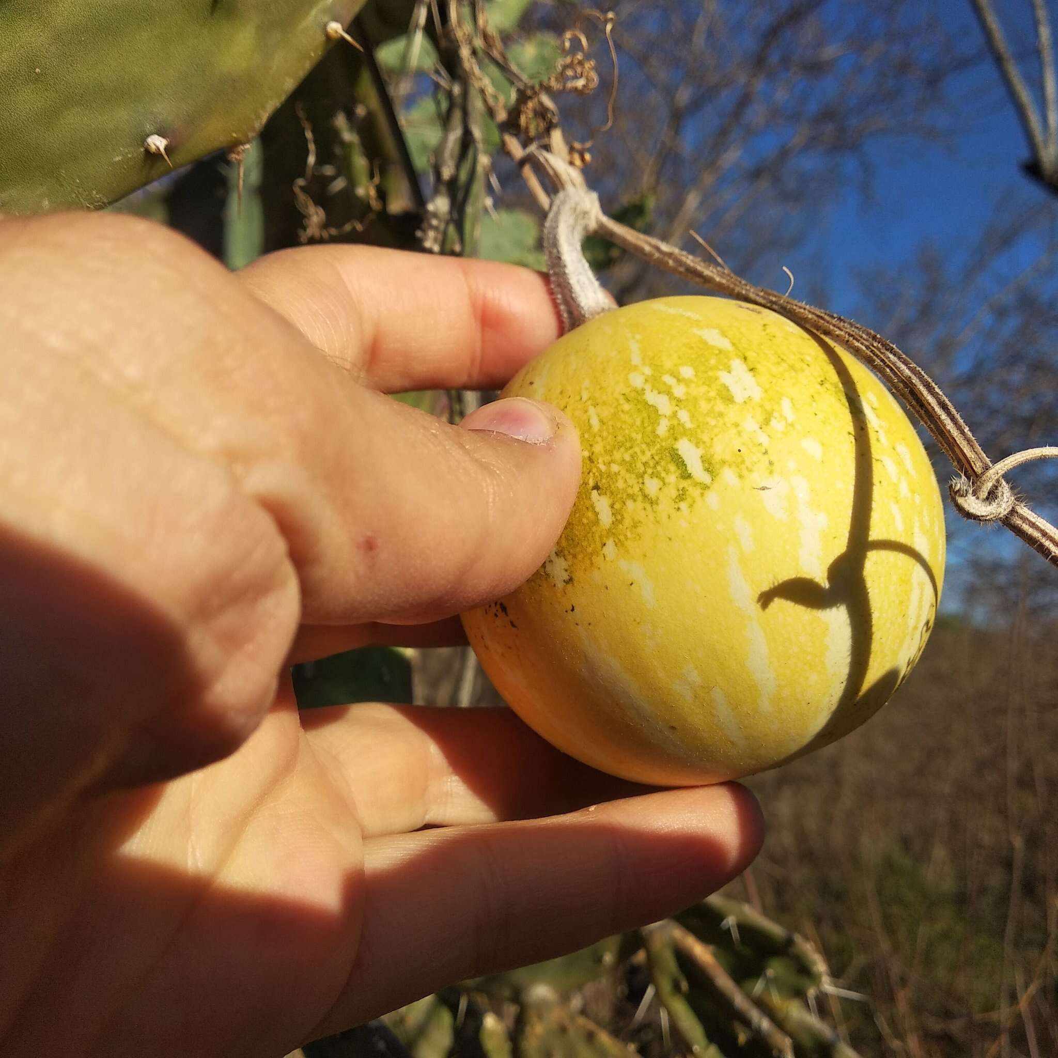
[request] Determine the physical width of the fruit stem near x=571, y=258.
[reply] 7 millimeters
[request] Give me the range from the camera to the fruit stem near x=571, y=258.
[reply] 201 millimeters
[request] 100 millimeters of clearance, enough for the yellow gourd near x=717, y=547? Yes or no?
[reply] Yes
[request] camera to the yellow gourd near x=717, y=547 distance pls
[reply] 159 millimeters
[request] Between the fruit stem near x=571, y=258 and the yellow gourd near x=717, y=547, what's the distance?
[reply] 68 millimeters
